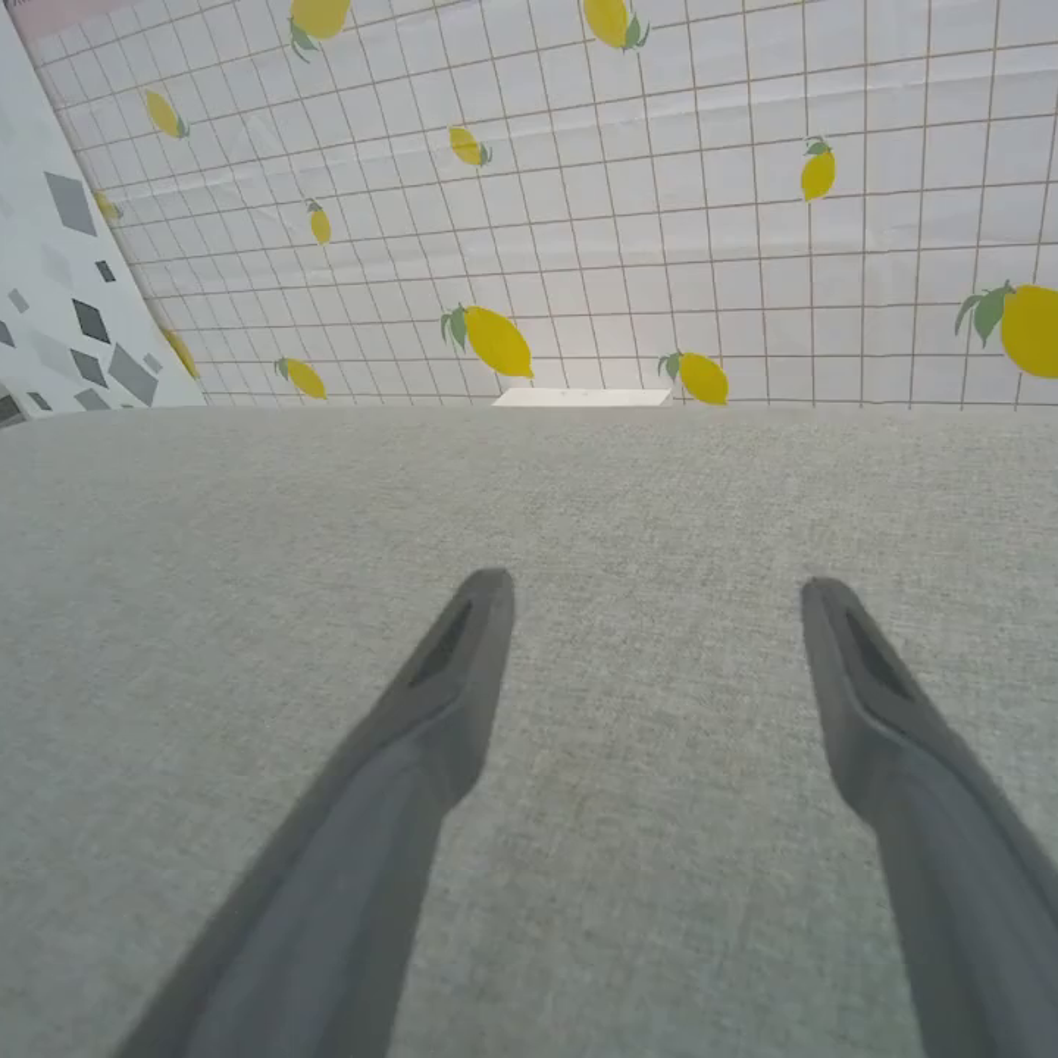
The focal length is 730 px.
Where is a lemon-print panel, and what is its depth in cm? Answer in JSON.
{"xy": [719, 222], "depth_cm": 70.3}
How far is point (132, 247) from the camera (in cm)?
100.6
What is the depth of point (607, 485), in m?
0.23
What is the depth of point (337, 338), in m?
0.97
